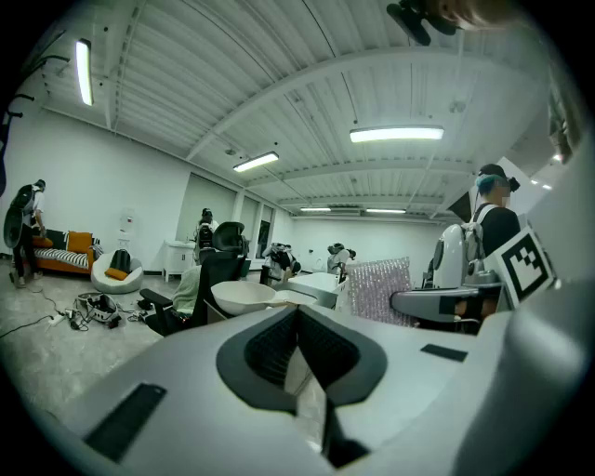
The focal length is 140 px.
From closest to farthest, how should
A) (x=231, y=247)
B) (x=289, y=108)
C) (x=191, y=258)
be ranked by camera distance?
(x=231, y=247), (x=289, y=108), (x=191, y=258)

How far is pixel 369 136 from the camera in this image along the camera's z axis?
4.700 feet

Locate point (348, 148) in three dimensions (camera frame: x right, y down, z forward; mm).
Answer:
(901, -1544, 2131)

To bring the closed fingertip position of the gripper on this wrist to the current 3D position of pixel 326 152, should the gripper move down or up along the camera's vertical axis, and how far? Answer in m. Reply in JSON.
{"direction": "up", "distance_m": 1.626}

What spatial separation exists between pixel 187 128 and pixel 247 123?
3.994ft

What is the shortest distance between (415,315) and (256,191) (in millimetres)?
4916

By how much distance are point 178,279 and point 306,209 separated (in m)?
4.476

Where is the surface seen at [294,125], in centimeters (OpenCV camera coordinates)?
(-3.5, -169.9, 182.3)

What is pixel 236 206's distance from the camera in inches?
161.08

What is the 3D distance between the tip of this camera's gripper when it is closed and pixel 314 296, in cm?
96.6

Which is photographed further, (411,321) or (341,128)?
(341,128)

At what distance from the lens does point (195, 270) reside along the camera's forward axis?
1.044 meters

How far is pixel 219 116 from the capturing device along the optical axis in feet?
5.290

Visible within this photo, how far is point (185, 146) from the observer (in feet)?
7.458

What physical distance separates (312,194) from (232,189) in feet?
8.327

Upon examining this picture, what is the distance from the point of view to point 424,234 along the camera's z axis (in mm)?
3821

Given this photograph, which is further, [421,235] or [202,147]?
[421,235]

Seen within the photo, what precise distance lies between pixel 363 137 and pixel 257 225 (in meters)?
4.195

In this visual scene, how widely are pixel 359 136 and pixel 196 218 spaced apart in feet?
12.540

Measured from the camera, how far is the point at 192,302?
915 mm

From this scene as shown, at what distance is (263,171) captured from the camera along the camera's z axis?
3.429m

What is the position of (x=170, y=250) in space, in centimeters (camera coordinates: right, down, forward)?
(-260.0, 29.1, 231.6)

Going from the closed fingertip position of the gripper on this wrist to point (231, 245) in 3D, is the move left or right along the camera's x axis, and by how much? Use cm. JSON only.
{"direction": "left", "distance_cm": 40.0}

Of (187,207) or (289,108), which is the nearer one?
(289,108)

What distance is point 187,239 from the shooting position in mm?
2944

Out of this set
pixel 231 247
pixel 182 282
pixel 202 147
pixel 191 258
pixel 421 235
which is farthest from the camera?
pixel 421 235

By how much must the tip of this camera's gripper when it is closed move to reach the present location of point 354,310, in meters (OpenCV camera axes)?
(0.072, 0.050, 0.062)
